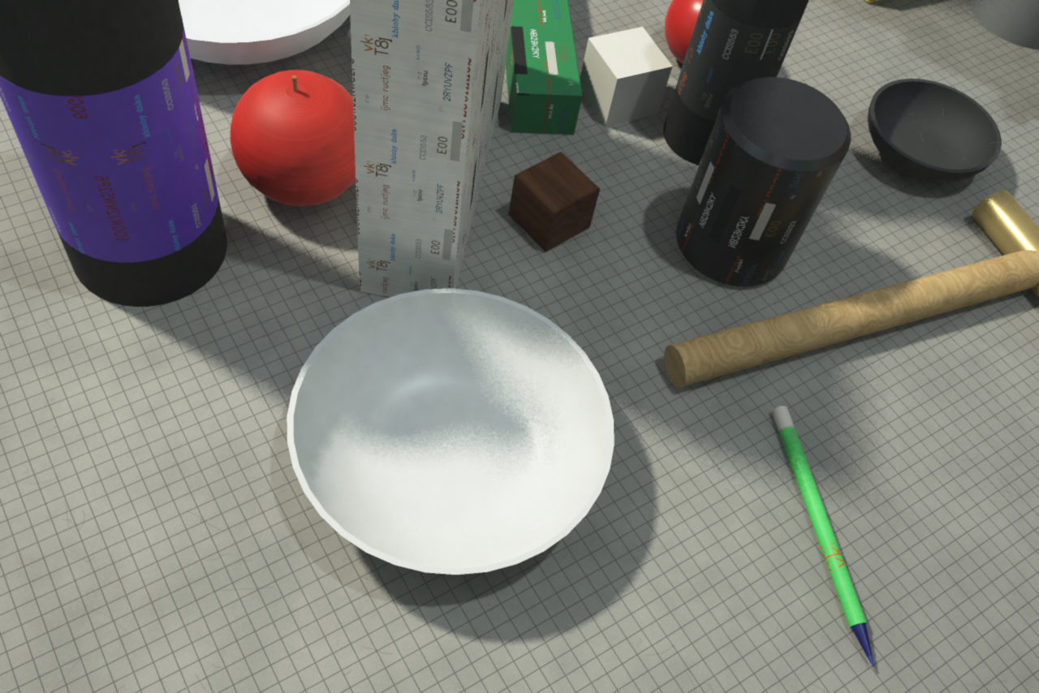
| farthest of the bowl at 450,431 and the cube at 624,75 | The cube. |
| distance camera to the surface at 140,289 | 53.8 cm. |
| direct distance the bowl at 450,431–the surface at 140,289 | 19.0 cm. |
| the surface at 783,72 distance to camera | 73.4 cm. |
